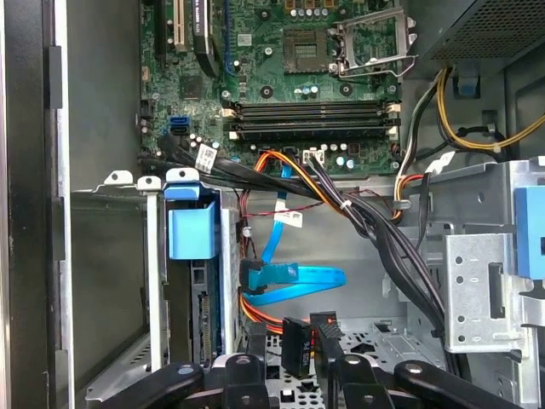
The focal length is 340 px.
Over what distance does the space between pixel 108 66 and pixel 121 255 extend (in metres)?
0.150

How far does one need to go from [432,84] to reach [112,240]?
1.023 ft

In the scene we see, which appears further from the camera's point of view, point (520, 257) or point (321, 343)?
point (520, 257)

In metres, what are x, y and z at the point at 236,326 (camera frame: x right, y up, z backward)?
(-0.021, -0.072, -0.206)

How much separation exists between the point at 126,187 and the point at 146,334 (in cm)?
16.8

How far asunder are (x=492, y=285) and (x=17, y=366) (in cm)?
23.9

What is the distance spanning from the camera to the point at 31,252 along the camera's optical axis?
0.532ft

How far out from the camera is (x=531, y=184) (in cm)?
17.1

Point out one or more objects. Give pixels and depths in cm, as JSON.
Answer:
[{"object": "black plug", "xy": [296, 345], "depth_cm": 15.5}, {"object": "dark plug", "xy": [253, 275], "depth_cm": 24.9}]

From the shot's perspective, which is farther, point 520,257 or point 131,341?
point 131,341

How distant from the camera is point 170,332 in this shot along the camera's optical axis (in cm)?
18.2

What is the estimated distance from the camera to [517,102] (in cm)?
31.7

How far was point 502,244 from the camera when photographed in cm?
17.2

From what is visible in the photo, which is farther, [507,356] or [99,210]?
[99,210]

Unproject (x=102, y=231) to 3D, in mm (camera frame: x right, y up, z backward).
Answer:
(-125, -17, -251)

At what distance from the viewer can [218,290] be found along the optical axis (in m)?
0.194

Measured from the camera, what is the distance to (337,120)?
0.315 m

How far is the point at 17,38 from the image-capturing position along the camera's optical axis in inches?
6.45
